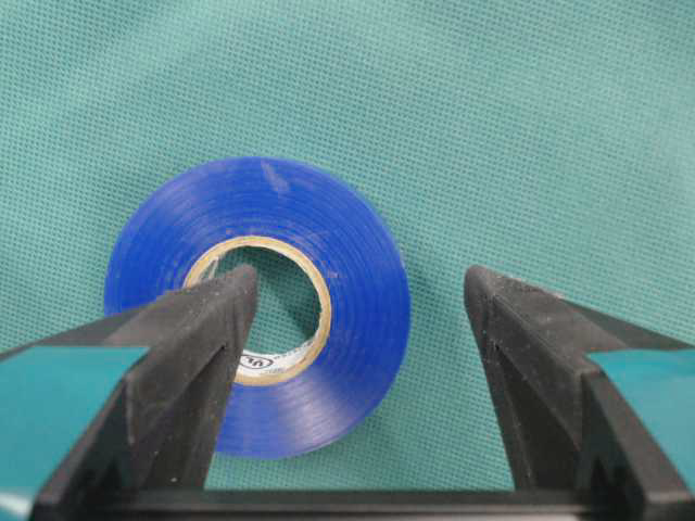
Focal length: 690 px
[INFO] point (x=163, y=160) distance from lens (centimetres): 18.0
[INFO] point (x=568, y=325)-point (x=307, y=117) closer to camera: point (x=568, y=325)
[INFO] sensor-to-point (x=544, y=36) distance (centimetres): 17.0
